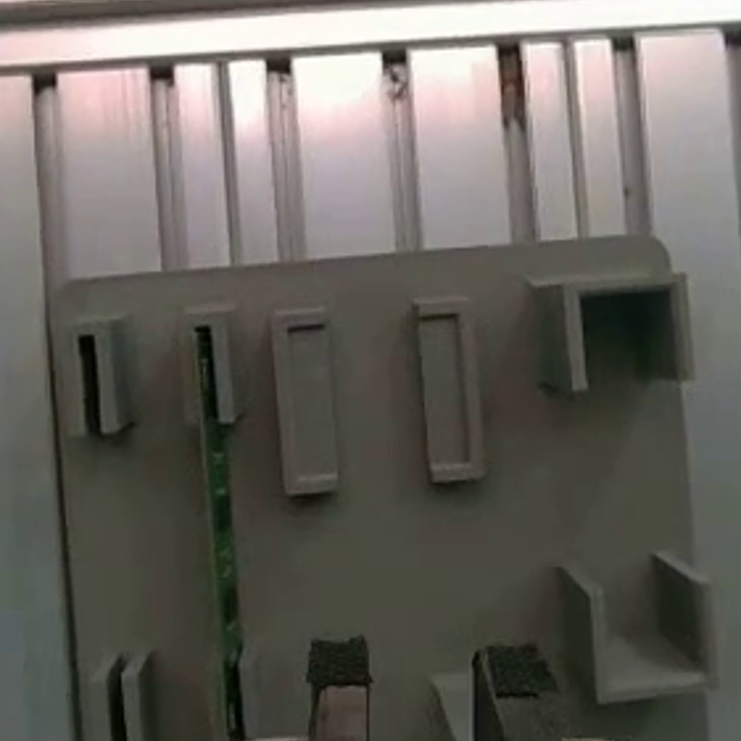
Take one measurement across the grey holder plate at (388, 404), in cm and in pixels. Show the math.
Actual span ≈ 20.4 cm
Edges: (74, 603), (686, 555)
Apparent span = √((686 − 74)² + (603 − 555)²) = 614 px
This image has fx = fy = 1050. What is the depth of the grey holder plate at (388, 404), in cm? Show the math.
Distance = focal length × actual span ÷ apparent span = 1050 × 20.4 ÷ 614 = 34.9 cm
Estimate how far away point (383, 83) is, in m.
0.358
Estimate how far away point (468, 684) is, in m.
0.337
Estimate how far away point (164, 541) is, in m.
0.344
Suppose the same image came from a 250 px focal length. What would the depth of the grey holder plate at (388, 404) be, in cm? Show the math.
Distance = focal length × actual span ÷ apparent span = 250 × 20.4 ÷ 614 = 8.3 cm
